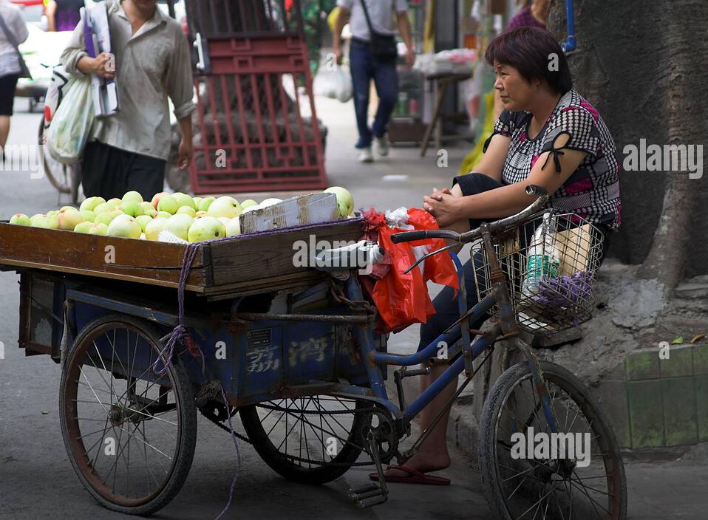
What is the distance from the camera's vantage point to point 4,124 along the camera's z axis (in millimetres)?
25332

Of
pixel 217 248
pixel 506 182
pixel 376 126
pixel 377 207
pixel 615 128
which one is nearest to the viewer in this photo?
pixel 217 248

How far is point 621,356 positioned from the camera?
990cm

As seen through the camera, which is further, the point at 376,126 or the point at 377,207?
the point at 376,126

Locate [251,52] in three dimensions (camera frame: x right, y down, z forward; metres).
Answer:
(-0.95, -1.93, 23.06)

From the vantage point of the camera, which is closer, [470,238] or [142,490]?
[470,238]

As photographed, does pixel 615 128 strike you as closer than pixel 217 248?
No

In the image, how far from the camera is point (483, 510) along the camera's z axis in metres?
9.32

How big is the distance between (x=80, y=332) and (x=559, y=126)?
1.95m

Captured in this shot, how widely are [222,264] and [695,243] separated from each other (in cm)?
355

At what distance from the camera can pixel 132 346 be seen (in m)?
8.90

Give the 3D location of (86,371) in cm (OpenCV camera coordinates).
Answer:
(-126, 52, 1166)

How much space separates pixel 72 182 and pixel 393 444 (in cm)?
1163

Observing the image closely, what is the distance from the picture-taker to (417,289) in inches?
331

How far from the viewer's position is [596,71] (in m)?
11.0

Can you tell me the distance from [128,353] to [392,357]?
1.03 m

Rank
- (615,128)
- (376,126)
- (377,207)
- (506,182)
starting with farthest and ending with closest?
(376,126), (377,207), (615,128), (506,182)

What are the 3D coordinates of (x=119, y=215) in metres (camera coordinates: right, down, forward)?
(-0.84, -0.16, 8.89)

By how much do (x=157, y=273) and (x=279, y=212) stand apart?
1.66ft

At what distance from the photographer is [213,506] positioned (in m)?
9.23

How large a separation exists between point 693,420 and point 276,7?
633 inches

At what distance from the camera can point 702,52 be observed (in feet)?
35.4

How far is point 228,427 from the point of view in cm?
886
